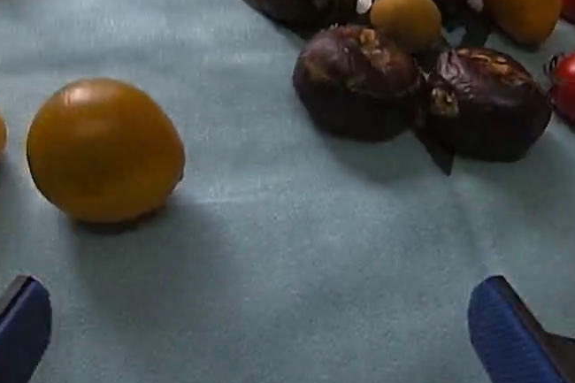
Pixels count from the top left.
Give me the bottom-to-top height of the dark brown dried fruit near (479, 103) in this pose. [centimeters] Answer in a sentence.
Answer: It stands 2.3 cm high.
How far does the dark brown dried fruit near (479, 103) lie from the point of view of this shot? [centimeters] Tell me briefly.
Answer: Approximately 16.2 cm.
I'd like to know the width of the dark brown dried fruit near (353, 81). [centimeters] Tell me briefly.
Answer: About 4.0 cm.
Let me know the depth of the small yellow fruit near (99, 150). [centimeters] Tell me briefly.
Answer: 12.8 cm, roughly.
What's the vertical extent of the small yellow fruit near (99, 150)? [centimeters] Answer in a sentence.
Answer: I'd say 3.2 cm.
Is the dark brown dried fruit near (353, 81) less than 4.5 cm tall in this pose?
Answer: yes
